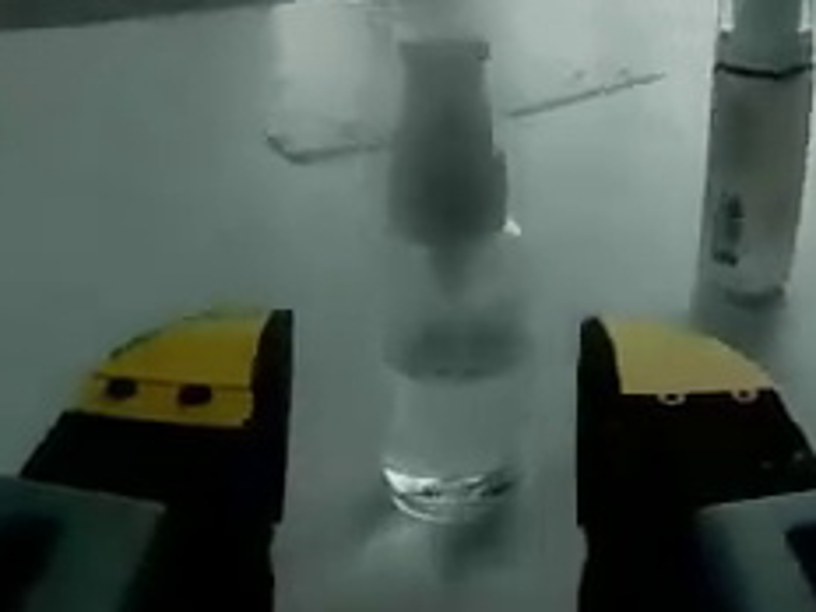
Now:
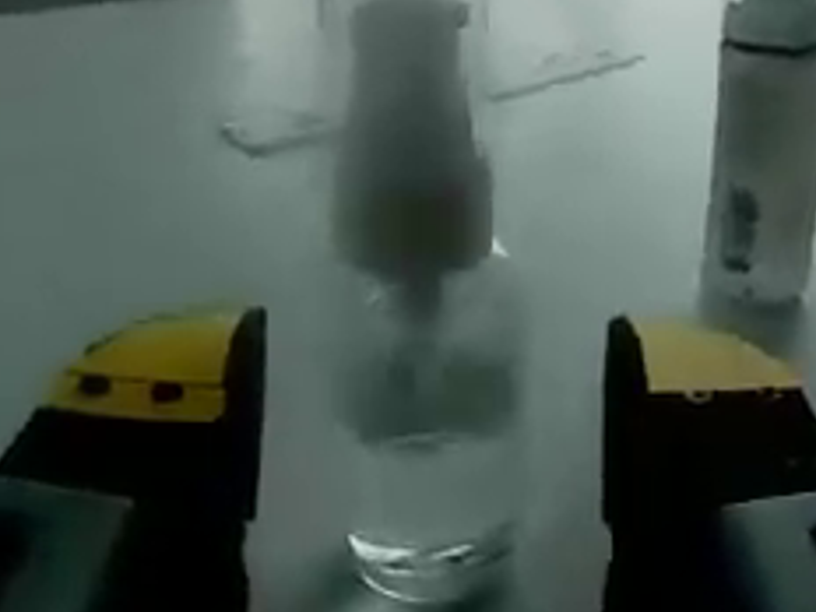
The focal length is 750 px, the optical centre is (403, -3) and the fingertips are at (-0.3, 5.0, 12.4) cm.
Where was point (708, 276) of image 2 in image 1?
[702, 270]
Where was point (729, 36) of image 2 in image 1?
[722, 61]
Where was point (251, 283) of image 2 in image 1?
[295, 275]
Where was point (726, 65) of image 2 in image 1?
[719, 86]
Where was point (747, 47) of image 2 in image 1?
[738, 70]
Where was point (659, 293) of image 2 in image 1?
[654, 287]
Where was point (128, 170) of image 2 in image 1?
[179, 176]
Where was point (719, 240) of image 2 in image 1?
[711, 238]
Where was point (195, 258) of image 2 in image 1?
[243, 254]
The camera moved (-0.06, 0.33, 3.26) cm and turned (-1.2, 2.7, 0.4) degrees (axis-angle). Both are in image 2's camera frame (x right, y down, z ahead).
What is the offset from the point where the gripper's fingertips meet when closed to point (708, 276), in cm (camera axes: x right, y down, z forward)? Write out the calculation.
In image 1: (702, 270)
Lens distortion: noticeable, but triangulation still works here
Without the rotation = (702, 270) rotated by (1.2, -2.7, -0.4) degrees = (662, 246)
Shift in x = 662 − 708 = -46 px
Pixels from centre = 662 − 403 = 259 px
Depth = (focal length × move right − pixels from centre × move ahead) / shift = (750 × (-0.06) − 259 × 3.26) / (-46) = (-45 − 844.34) / (-46) = -889.34 / (-46) = 19.3 cm
Right of the camera ≈ 8.8 cm
Down from the camera ≈ 8.0 cm
From the fingertips = (right, down, depth) − fingertips = (8.8, 8.0, 19.3) − (-0.3, 5.0, 12.4) = (9.1, 3.0, 6.9) cm
Between the fingers? no
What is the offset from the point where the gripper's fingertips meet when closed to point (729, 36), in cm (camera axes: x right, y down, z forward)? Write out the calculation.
In image 1: (722, 61)
Lens distortion: noticeable, but triangulation still works here
Without the rotation = (722, 61) rotated by (1.2, -2.7, -0.4) degrees = (681, 42)
Shift in x = 681 − 729 = -48 px
Pixels from centre = 681 − 403 = 278 px
Depth = (focal length × move right − pixels from centre × move ahead) / shift = (750 × (-0.06) − 278 × 3.26) / (-48) = (-45 − 906.28) / (-48) = -951.28 / (-48) = 19.8 cm
Right of the camera ≈ 9.2 cm
Down from the camera ≈ 1.1 cm
From the fingertips = (right, down, depth) − fingertips = (9.2, 1.1, 19.8) − (-0.3, 5.0, 12.4) = (9.5, -3.9, 7.4) cm
Between the fingers? no
